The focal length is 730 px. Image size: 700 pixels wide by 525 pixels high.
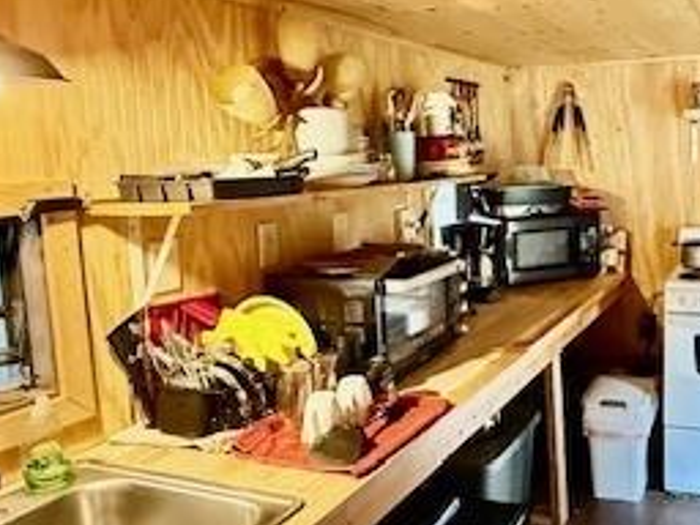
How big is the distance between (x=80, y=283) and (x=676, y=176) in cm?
274

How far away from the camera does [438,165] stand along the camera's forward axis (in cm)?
265

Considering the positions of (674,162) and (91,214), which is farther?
(674,162)

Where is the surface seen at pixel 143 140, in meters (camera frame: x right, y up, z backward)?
(-0.48, 0.31, -2.02)

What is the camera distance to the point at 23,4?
179 centimetres

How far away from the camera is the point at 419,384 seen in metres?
2.12

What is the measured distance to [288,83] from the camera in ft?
7.76

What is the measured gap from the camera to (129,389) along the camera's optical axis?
79.6 inches

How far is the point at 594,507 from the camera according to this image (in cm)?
307

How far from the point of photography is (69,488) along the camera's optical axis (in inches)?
67.4

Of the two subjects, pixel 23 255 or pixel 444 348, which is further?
pixel 444 348

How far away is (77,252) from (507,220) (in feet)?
6.31

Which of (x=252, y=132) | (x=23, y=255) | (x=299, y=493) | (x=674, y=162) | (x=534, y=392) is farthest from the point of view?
(x=674, y=162)

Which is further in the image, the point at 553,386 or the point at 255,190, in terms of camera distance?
the point at 553,386

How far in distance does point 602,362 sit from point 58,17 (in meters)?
2.85

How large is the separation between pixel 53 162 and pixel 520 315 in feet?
5.52

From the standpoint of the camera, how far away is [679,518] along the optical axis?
285 cm

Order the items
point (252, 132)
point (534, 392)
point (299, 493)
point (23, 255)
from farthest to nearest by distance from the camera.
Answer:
1. point (534, 392)
2. point (252, 132)
3. point (23, 255)
4. point (299, 493)

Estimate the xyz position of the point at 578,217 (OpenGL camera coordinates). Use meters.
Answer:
(1.13, 0.22, -3.39)

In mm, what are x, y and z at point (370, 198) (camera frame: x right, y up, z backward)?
(111, 248, -2845)

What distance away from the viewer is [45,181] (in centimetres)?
182

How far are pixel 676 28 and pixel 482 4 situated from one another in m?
0.94

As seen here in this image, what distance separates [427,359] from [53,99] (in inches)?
48.0
